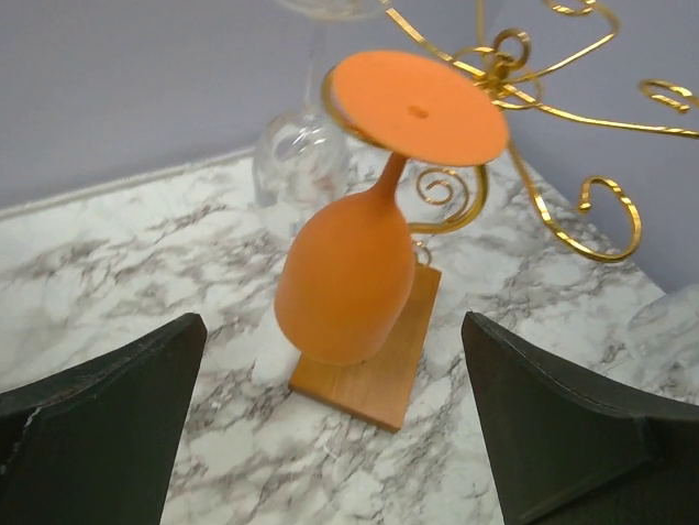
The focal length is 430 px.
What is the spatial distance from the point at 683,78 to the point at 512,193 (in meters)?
0.261

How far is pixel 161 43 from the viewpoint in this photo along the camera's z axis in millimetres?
453

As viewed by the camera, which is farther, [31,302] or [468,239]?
[468,239]

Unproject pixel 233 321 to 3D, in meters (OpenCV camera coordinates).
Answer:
(-0.126, 0.065, 0.470)

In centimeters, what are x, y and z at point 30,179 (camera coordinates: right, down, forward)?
(-36.1, -9.3, 48.7)

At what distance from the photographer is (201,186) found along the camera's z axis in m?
0.572

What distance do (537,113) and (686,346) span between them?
48.3 cm

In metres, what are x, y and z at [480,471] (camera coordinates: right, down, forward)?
(0.134, 0.213, 0.432)

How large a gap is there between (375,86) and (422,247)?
0.423 meters

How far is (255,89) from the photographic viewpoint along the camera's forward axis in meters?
0.572

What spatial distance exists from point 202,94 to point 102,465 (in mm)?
523

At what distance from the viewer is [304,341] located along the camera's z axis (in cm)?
27.1

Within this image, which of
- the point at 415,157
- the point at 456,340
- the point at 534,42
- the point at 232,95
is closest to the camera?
the point at 415,157

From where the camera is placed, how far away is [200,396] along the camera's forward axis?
0.416m

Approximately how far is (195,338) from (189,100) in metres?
0.468

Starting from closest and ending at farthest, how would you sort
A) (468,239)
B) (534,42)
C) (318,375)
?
(318,375) < (468,239) < (534,42)

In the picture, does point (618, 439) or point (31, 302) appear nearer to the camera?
point (618, 439)

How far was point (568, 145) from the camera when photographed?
73.2 centimetres

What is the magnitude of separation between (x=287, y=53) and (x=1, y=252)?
1.316 ft

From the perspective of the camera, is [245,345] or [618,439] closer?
[618,439]

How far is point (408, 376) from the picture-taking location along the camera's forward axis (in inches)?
17.86

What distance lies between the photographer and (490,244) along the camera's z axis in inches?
24.70

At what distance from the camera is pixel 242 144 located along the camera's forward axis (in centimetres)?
62.9
